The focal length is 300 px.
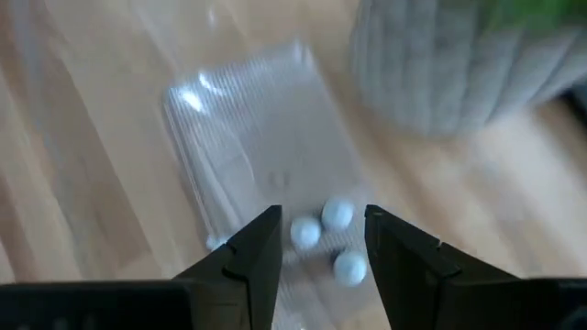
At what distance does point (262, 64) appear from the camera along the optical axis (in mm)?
235

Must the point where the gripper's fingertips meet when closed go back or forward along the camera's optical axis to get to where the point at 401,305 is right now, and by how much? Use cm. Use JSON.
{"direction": "back", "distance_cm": 3.2}

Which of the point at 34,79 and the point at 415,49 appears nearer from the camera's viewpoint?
the point at 415,49

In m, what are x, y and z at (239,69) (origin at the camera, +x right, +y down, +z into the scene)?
(-0.046, -0.076, 0.234)

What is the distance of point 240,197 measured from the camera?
0.21 metres

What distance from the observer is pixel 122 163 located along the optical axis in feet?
0.72

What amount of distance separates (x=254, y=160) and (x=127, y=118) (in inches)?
4.07

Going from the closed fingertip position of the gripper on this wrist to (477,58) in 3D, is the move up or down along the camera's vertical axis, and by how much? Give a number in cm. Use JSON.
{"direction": "up", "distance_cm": 6.3}

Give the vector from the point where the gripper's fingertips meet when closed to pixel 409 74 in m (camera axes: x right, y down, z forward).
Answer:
(0.048, -0.066, 0.046)

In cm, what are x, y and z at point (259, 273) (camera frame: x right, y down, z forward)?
(-0.9, 2.5, 6.9)

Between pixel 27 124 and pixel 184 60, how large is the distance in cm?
12.8

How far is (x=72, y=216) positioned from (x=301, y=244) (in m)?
0.17

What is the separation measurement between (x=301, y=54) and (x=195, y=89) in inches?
3.44

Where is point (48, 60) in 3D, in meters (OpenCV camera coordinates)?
(-0.199, -0.083, 0.234)

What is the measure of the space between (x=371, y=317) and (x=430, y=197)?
3.69 inches

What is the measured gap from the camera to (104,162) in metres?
0.22

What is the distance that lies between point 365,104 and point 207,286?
8.06 inches

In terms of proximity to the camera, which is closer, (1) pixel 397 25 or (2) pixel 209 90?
(1) pixel 397 25

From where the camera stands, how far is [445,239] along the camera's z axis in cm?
21.1

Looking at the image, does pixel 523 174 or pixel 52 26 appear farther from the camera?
pixel 52 26

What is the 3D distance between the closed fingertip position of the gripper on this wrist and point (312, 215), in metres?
0.11

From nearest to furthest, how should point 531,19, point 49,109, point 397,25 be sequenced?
1. point 531,19
2. point 397,25
3. point 49,109

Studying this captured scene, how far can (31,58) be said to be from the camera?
235 mm

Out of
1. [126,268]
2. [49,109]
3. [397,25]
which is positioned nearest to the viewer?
[397,25]

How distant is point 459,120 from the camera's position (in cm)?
17.5

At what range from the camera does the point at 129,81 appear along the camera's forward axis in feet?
0.76

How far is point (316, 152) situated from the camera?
22.2 centimetres
